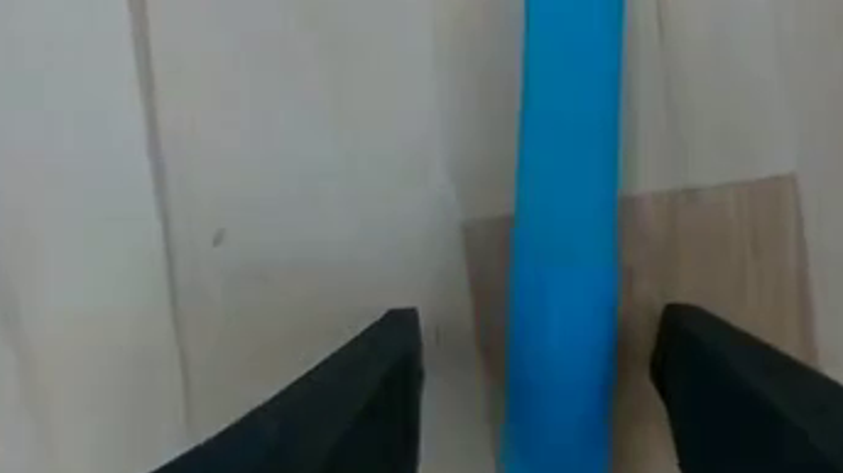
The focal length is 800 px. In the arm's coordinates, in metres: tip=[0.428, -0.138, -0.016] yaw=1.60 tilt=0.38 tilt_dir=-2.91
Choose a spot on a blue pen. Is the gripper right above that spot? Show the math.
Blue pen: at (567, 224)
Spot straight below the gripper: (554, 345)
Gap right in the picture ~ 0.001 m
Gap up in the picture ~ 0.017 m
Picture right, in the arm's axes = (cos(yaw), sin(yaw)) = (cos(1.60), sin(1.60)) = (-0.029, 1.000)
Picture up, in the arm's axes = (-sin(yaw), cos(yaw)) = (-1.000, -0.029)
Move = gap right * picture right + gap up * picture up = 0.001 * (-0.029, 1.000) + 0.017 * (-1.000, -0.029) = (-0.017, 0.001) m
Goal = tip + move = (0.428, -0.138) + (-0.017, 0.001) = (0.411, -0.137) m
Distance to move = sqrt((-0.017)**2 + 0.001**2) = 0.017 m
Lined up (within 0.02 m)? 0.017 < 0.02, so yes
